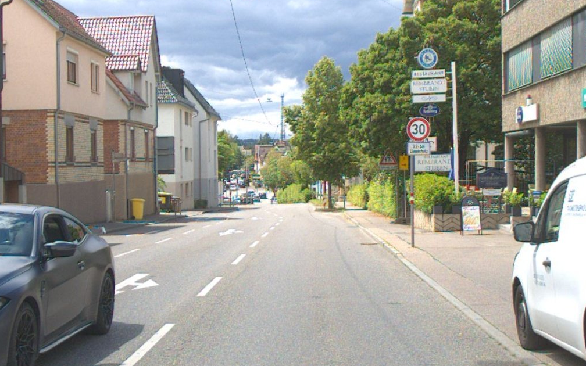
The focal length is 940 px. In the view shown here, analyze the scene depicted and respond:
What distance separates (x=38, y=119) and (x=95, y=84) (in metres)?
6.73

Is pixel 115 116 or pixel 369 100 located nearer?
pixel 369 100

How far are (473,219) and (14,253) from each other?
2237 cm

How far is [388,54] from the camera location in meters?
41.7

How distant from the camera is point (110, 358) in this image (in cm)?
901

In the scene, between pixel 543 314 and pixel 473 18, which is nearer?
pixel 543 314

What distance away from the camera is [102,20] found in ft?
183

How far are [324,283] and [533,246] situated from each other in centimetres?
728

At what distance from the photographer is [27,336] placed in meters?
7.61

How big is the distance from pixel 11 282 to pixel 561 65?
2414 cm

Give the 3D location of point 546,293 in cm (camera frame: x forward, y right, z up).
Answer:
(844, 225, -93)

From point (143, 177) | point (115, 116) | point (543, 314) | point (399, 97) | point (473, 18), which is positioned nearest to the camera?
point (543, 314)

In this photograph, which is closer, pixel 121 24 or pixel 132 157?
pixel 132 157

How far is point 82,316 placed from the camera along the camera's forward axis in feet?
30.7

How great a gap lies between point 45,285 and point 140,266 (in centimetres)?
1168

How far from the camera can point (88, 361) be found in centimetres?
898

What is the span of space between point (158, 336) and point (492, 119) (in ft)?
105

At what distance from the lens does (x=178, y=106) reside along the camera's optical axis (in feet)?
239

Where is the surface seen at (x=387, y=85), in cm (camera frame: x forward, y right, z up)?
(4086, 407, 404)

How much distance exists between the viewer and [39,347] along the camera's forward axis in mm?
7774

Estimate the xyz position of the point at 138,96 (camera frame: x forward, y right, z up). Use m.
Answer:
(53.47, -8.84, 4.76)

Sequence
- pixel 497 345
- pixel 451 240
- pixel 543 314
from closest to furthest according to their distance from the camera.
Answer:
pixel 543 314
pixel 497 345
pixel 451 240

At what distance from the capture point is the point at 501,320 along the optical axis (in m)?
11.4
